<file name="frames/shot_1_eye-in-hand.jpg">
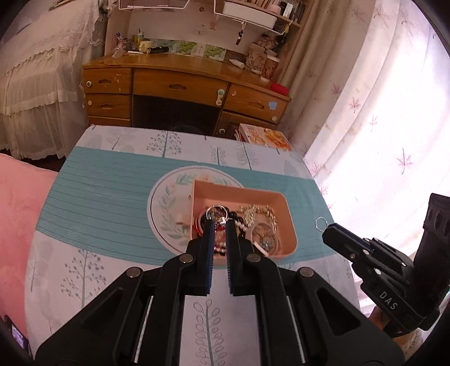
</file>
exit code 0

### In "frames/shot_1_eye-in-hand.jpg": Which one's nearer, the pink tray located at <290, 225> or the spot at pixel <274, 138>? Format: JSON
{"value": "pink tray located at <290, 225>"}

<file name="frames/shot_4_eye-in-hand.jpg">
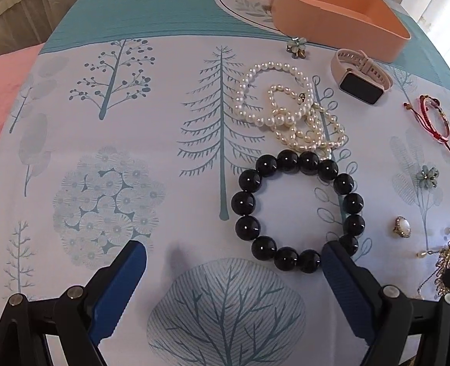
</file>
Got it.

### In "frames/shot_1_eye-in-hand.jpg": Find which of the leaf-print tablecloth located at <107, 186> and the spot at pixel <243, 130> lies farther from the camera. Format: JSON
{"value": "spot at pixel <243, 130>"}

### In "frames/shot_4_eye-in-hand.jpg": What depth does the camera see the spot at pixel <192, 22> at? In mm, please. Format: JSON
{"value_mm": 217}

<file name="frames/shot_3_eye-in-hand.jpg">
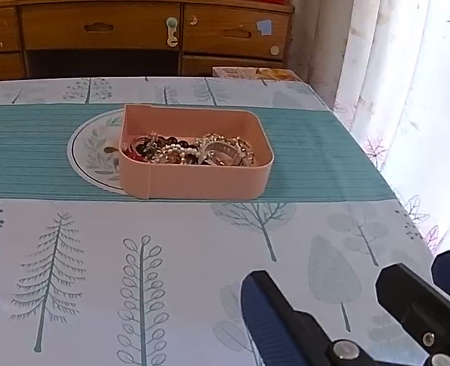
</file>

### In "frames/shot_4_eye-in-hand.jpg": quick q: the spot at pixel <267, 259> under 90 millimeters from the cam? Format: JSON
{"value": false}

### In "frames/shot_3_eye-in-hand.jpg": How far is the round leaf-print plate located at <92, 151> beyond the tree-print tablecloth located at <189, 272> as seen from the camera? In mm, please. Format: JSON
{"value_mm": 118}

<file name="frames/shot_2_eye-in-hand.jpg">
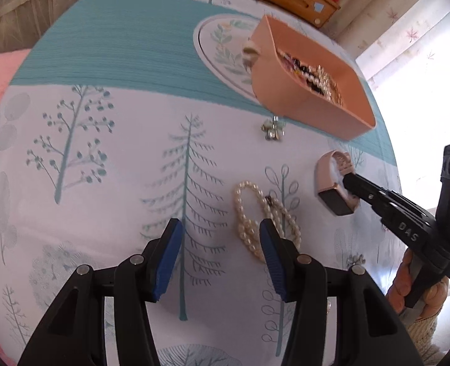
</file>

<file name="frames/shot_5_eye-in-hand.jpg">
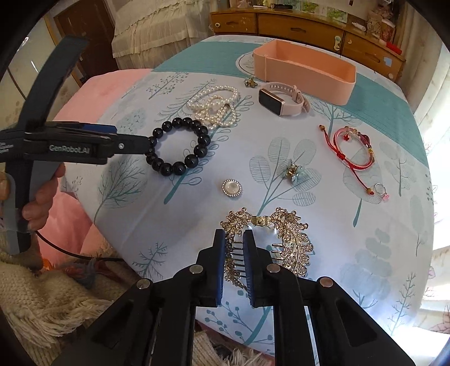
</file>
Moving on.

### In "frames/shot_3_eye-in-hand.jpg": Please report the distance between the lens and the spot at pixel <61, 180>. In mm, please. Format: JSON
{"value_mm": 404}

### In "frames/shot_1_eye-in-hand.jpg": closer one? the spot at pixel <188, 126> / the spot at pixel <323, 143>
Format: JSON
{"value": "spot at pixel <323, 143>"}

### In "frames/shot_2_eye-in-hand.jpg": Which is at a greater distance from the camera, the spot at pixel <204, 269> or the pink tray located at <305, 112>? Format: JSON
{"value": "pink tray located at <305, 112>"}

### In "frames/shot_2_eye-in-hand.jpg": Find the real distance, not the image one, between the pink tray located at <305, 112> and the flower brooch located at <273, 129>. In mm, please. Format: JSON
{"value_mm": 41}

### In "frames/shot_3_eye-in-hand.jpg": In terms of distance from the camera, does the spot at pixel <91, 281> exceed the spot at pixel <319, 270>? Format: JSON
{"value": false}

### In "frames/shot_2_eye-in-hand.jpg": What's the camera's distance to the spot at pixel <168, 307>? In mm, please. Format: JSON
{"value_mm": 112}

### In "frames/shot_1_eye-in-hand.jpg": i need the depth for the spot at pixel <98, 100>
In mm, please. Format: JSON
{"value_mm": 743}

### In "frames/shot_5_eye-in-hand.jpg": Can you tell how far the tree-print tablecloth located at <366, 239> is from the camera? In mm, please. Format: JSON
{"value_mm": 128}

